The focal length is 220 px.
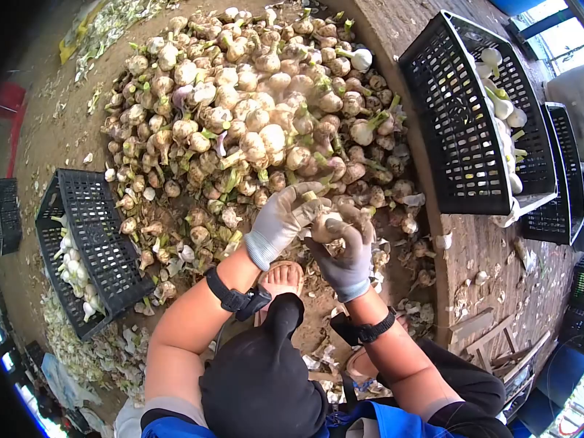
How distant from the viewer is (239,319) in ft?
1.127

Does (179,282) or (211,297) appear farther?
(179,282)

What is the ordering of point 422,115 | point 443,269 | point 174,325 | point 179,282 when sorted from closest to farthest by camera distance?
point 174,325, point 422,115, point 443,269, point 179,282

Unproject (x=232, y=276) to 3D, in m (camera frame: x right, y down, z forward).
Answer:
(-0.085, 0.081, 0.304)

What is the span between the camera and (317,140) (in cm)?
48.7

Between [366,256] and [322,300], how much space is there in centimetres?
31.6

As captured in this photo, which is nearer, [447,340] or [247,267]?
[247,267]

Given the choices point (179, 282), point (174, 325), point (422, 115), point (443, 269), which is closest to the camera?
point (174, 325)

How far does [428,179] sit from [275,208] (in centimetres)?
39.5

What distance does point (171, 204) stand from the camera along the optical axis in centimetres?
56.4

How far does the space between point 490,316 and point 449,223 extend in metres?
0.391

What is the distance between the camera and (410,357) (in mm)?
275

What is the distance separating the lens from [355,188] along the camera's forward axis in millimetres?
523

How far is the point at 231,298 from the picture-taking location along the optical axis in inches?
11.80

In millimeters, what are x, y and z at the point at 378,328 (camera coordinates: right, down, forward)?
(137, 179, 313)

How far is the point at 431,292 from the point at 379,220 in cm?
31.8

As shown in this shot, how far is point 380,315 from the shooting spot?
31.9cm

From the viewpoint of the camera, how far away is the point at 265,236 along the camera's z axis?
0.996 ft

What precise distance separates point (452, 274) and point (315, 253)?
427 millimetres

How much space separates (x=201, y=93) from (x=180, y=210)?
32.9 centimetres

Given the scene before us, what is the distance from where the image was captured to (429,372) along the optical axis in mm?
254

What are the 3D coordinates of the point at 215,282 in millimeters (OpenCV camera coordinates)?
(-112, 91, 301)

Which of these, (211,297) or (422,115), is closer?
(211,297)
